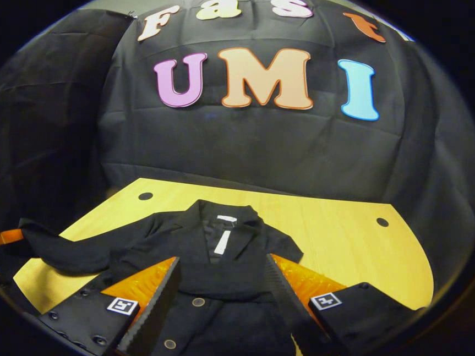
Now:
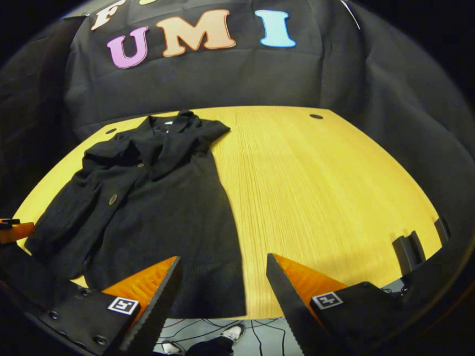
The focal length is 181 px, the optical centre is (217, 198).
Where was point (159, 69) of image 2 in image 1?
[214, 119]
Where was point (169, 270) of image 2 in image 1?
on the gripper
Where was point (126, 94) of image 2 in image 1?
[170, 141]
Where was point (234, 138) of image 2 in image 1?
hidden
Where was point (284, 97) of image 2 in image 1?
[351, 186]
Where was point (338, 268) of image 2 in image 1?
out of view
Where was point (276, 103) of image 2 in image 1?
[341, 192]
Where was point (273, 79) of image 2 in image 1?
[346, 163]
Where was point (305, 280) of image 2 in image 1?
on the gripper
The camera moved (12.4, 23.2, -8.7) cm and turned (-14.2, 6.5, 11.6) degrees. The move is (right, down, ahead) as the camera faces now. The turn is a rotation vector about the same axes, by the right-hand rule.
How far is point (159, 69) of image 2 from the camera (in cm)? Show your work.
In image 1: (214, 119)
Lens distortion: too large to triangulate
Depth by eye ≈ 65.9 cm
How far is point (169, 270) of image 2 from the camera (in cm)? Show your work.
In image 1: it moves with the camera, so can't triangulate
Depth by eye ≈ 12.0 cm
